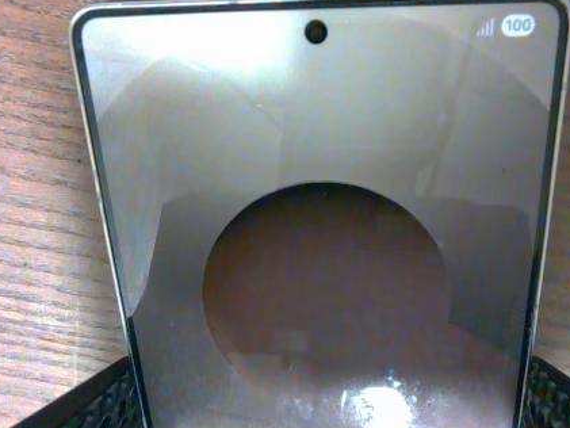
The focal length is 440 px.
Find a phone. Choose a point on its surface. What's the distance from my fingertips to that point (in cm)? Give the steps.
Where the fingertips would meet: at (327, 383), depth: about 9.5 cm
Phone: at (324, 127), depth: about 7.6 cm
Ahead = object depth - fingertip depth = 7.6 - 9.5 = -1.9 cm
Right of the fingertips: about 0.0 cm
Down from the fingertips: about -5.1 cm
Straight-line distance = sqrt(ahead^2 + right^2 + down^2) = sqrt((-1.9)^2 + 0.0^2 + (-5.1)^2) = 5.4 cm
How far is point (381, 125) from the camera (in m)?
0.076
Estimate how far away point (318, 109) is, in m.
0.075
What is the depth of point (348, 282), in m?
0.085
